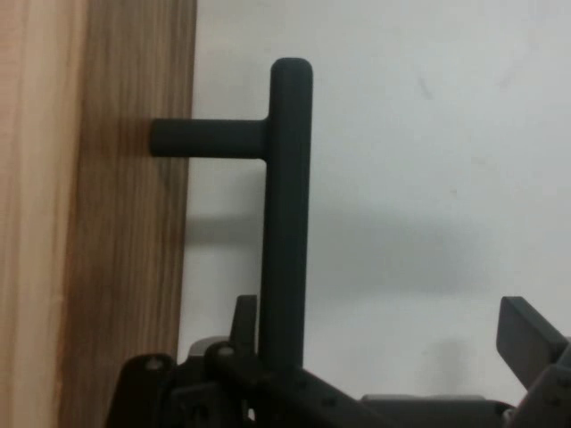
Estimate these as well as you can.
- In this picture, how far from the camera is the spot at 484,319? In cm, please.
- Approx. 24 cm
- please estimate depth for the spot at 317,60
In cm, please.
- Approx. 26 cm
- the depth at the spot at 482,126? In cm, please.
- Approx. 25 cm
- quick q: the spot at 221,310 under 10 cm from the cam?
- Nope
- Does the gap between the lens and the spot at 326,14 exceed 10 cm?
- Yep
